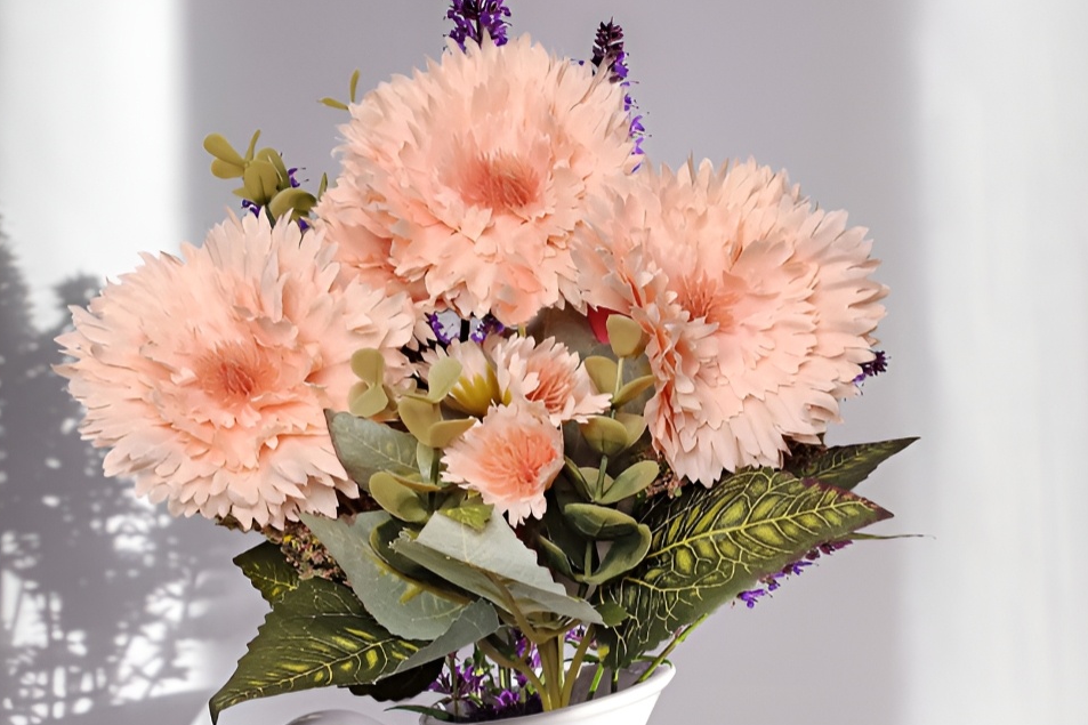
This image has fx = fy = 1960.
[request] In the real world, how wide is the peach chrysanthemum flower at pixel (230, 372)?
[reply] 4in
[request] Please compute the straight-line distance between the peach chrysanthemum flower at pixel (230, 372) and the artificial flower bouquet at pixel (493, 380).
[reply] 4in
